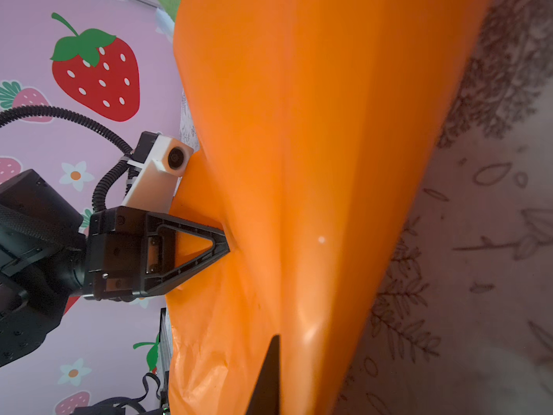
Is the spot at (28, 138) less than 100cm from the camera? Format: JSON
Answer: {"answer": true}
Work out how far the spot at (484, 263) is from the camera's viewpoint. In cm, please. Format: JSON
Answer: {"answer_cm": 6.7}
What depth does the camera see the spot at (271, 347) at in cm? Format: JSON
Answer: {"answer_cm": 8.6}
If you measured straight from the spot at (544, 112) to the spot at (484, 263) with a ruler, what would you get in cm? Format: JSON
Answer: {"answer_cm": 3.6}
